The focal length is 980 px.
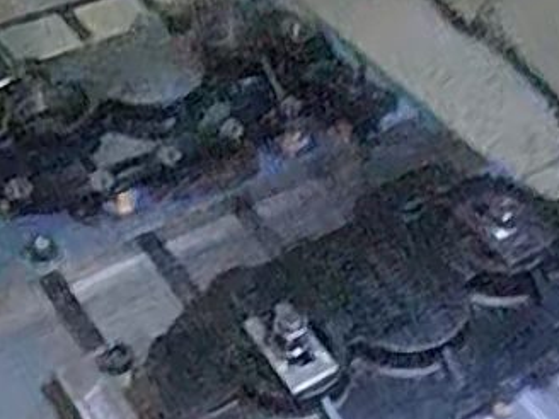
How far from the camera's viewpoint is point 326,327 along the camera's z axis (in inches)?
29.12

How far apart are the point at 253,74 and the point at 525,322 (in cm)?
38.1

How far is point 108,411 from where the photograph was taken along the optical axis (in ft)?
2.510

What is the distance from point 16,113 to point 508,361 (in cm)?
52.6

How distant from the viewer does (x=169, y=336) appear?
0.769 meters

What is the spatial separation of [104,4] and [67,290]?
497 millimetres

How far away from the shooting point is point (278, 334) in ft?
2.305

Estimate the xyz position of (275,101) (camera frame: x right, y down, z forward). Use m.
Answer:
(-0.004, -0.108, 0.975)

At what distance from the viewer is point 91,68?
982 millimetres

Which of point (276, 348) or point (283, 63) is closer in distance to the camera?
point (276, 348)

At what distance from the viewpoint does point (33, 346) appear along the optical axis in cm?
81.7

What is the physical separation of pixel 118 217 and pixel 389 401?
327mm

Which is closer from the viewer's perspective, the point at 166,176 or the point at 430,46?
the point at 166,176

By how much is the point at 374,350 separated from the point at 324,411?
0.244ft

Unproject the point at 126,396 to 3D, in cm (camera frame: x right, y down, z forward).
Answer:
(-12.1, 14.7, 76.9)

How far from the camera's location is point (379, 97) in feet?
3.209

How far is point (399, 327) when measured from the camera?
30.05 inches

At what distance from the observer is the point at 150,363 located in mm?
768

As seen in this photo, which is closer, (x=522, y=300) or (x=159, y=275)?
(x=522, y=300)

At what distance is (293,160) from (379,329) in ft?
0.874

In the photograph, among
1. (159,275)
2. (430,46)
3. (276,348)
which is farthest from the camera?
(430,46)

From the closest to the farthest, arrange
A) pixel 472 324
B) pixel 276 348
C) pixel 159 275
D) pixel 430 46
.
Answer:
pixel 276 348 < pixel 472 324 < pixel 159 275 < pixel 430 46

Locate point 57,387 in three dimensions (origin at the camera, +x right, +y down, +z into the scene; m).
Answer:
(-0.180, 0.144, 0.789)
